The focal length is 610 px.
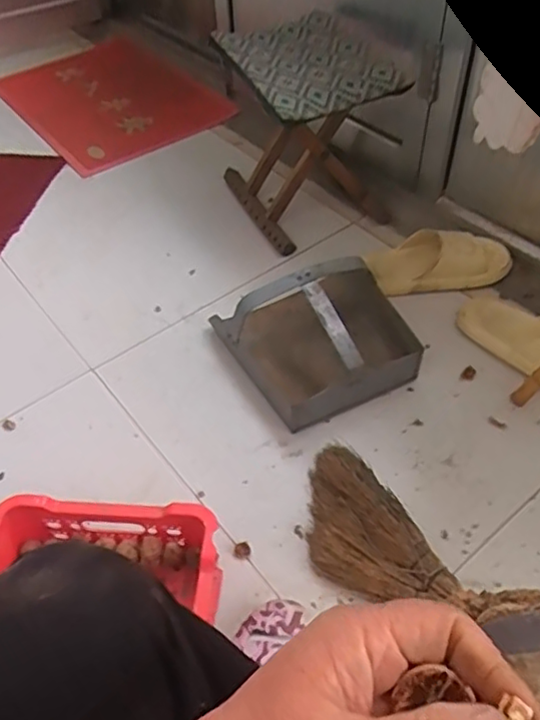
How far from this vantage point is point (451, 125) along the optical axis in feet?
3.66

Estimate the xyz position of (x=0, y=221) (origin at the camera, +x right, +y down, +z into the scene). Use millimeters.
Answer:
(-556, -285, 1250)

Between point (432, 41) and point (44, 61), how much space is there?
4.224ft

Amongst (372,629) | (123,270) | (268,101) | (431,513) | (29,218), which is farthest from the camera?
(29,218)

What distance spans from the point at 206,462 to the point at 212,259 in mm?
464

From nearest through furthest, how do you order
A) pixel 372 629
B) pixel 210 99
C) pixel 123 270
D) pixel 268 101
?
pixel 372 629 < pixel 268 101 < pixel 123 270 < pixel 210 99

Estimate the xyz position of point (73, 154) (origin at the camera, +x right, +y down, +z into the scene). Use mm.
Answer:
(-466, -487, 1437)

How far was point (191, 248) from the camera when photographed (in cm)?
122.0

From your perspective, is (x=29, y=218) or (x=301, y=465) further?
(x=29, y=218)

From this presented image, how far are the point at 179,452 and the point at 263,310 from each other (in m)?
0.31

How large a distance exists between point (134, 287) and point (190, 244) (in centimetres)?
17.8

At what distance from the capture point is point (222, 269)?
3.834ft

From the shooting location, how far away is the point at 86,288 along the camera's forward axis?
42.89 inches

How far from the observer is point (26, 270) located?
3.715 feet

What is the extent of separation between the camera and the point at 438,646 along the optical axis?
227mm

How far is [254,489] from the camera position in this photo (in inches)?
33.47

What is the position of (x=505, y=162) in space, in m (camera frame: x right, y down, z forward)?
(0.418, -0.350, 1.079)

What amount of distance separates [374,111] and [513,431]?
70.4 centimetres

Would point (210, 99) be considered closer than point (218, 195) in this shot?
No

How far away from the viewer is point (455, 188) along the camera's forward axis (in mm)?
1190

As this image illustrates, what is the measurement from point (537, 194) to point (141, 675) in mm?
1024

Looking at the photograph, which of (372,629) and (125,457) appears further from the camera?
(125,457)

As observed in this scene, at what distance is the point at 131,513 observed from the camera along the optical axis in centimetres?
72.8
